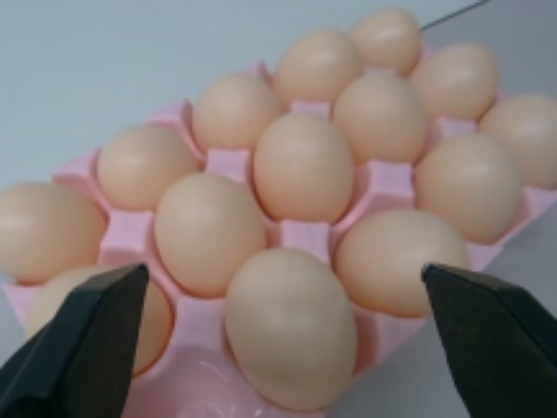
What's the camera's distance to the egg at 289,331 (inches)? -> 4.5 inches
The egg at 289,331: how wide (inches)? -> 1.5 inches
